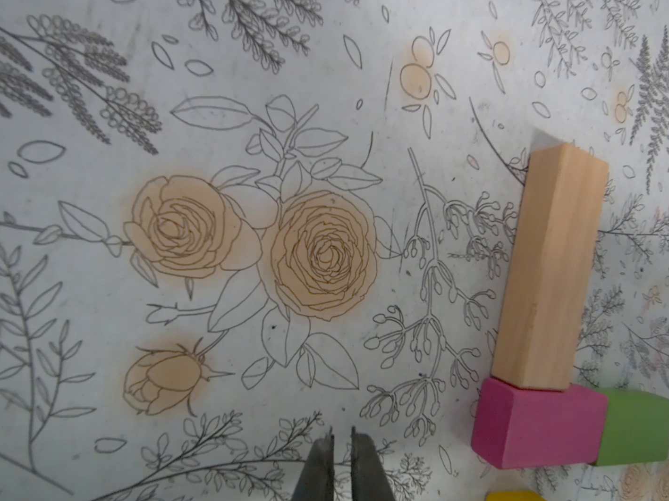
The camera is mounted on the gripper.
Give the along-axis distance from the fingertip plane to the pink block seen at <536, 425>. 2.1 cm
How far is the green block seen at <628, 429> from where the fingertips are? 14.8 cm
What direction, left or right, puts the gripper in line with the pink block seen at <536, 425>? right
